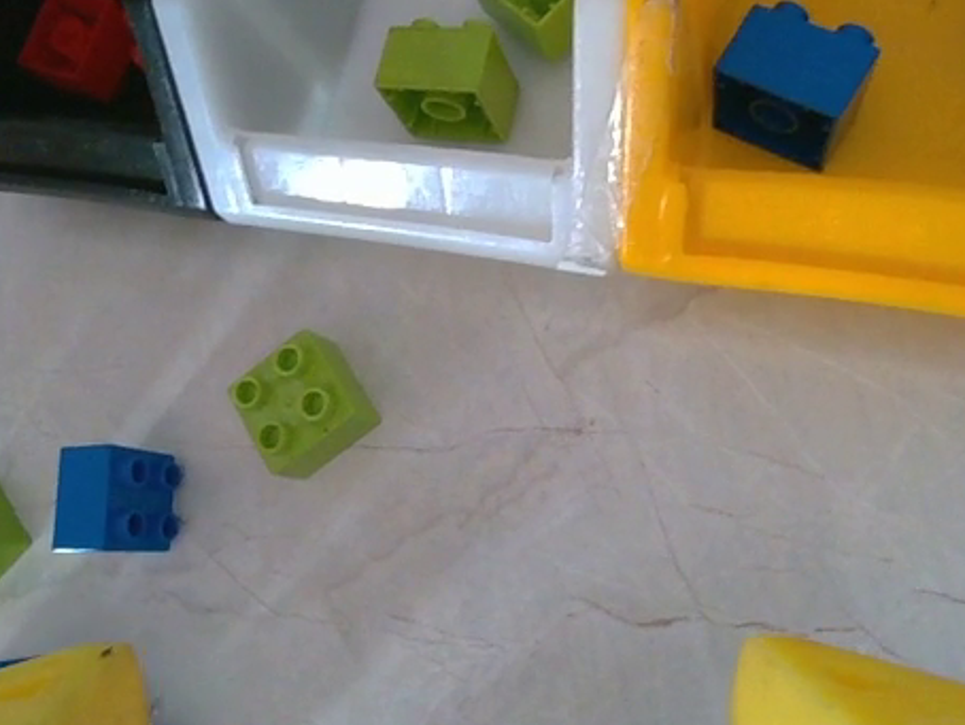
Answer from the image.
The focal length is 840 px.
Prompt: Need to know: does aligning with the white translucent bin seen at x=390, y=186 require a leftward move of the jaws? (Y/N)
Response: Y

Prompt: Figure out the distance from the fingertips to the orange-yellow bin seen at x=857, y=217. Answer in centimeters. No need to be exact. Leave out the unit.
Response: 14

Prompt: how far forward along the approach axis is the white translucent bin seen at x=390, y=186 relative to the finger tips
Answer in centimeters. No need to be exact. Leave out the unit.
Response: 15

